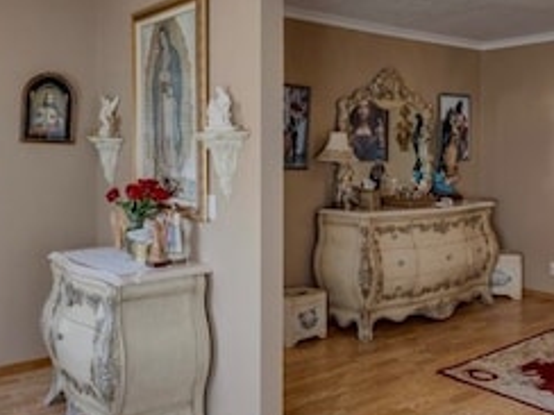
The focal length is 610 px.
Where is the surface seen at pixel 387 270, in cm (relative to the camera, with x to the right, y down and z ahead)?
(81, 45, 479)

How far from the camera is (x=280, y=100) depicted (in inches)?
106

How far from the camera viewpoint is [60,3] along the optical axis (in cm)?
368

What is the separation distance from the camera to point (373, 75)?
5423mm

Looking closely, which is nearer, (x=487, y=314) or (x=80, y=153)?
(x=80, y=153)

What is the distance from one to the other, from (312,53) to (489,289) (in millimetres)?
2762

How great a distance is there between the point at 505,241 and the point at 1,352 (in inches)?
192

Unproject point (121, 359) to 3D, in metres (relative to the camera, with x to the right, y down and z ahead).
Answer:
(-0.70, 0.66, 2.76)

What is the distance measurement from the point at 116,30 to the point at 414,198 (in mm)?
3126

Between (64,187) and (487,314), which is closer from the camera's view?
(64,187)

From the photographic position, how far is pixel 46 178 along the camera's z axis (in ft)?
12.4

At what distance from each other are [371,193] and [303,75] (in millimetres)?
1122

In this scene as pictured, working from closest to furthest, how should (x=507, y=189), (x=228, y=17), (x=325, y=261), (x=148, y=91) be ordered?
(x=228, y=17), (x=148, y=91), (x=325, y=261), (x=507, y=189)

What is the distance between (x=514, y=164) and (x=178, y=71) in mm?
4317

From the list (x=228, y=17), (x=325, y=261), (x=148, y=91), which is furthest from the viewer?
(x=325, y=261)

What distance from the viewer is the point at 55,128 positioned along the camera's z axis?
3.77 meters

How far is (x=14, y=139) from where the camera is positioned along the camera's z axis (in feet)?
11.9

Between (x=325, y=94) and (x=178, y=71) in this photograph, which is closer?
(x=178, y=71)

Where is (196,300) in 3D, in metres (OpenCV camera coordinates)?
(-0.41, 0.44, 3.02)

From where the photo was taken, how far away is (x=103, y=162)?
3.82 m

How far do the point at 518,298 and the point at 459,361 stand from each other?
2.08 meters

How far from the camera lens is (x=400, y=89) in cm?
563

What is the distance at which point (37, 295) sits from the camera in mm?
3845
